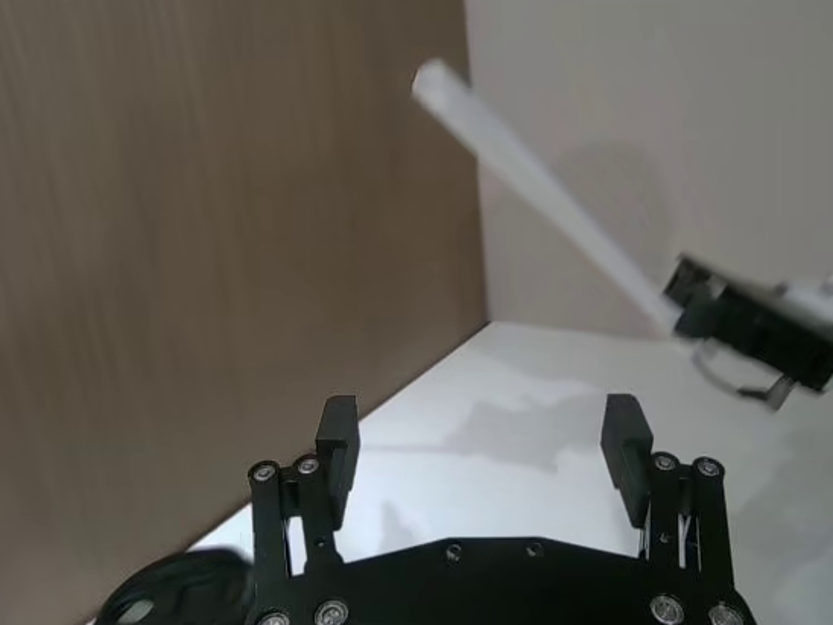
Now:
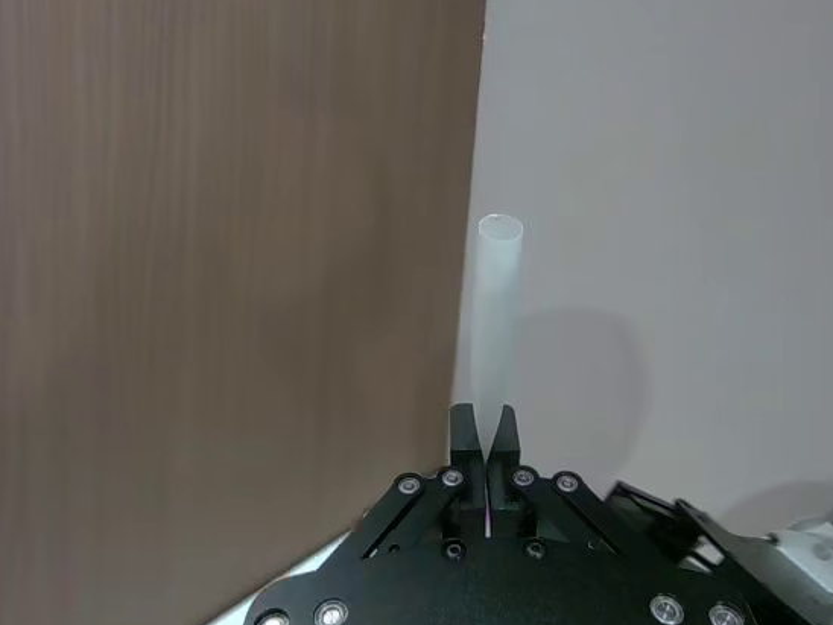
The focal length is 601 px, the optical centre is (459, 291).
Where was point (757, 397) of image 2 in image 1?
[782, 202]
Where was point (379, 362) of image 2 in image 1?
[407, 232]
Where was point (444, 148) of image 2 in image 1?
[432, 8]
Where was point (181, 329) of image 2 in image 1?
[213, 212]
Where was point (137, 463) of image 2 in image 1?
[203, 337]
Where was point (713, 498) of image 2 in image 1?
hidden
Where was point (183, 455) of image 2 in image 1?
[242, 328]
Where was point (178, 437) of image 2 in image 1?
[234, 312]
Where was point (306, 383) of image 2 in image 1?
[341, 256]
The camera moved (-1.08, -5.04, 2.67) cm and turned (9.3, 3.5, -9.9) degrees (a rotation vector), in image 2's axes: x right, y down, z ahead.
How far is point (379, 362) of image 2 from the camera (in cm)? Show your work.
Match in image 1: (407, 232)
Lens distortion: small
Corrected for the turn = (407, 232) rotated by (-9.3, -3.5, 9.9) degrees = (373, 318)
Parallax in y = 318 − 362 = -44 px
Pixels from centre = 318 − 291 = 27 px
Depth = (focal length × move down − pixels from centre × move ahead) / parallax = (601 × (-5.04) − 27 × 2.67) / (-44) = (-3029.04 − 72.09) / (-44) = -3101.13 / (-44) = 70.5 cm
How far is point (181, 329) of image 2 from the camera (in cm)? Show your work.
Match in image 1: (213, 212)
Lens distortion: small
Corrected for the turn = (213, 212) rotated by (-9.3, -3.5, 9.9) degrees = (182, 264)
Parallax in y = 264 − 329 = -65 px
Pixels from centre = 264 − 291 = -27 px
Depth = (focal length × move down − pixels from centre × move ahead) / parallax = (601 × (-5.04) − (-27) × 2.67) / (-65) = (-3029.04 − (-72.09)) / (-65) = -2956.95 / (-65) = 45.5 cm
